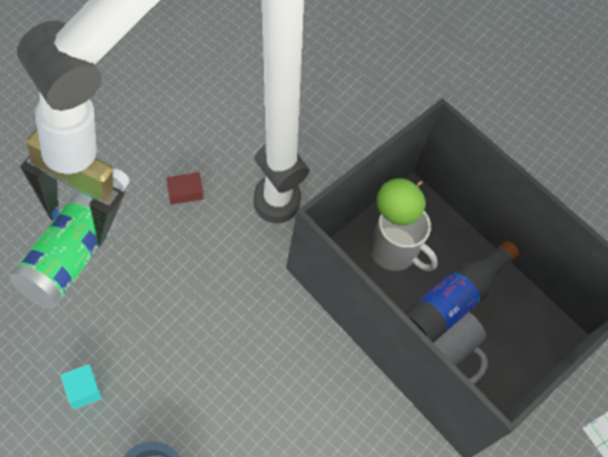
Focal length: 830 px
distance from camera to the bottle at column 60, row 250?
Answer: 1.02 m.
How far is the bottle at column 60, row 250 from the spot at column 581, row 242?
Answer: 0.74 m.
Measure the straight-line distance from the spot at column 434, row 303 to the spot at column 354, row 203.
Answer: 0.21 m.
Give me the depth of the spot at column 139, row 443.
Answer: 1.25 m.
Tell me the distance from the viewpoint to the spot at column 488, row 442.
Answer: 1.17 m.
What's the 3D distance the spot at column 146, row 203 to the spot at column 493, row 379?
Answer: 0.63 m.
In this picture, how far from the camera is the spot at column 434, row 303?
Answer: 1.25 m.
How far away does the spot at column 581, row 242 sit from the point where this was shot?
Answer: 1.25 m.
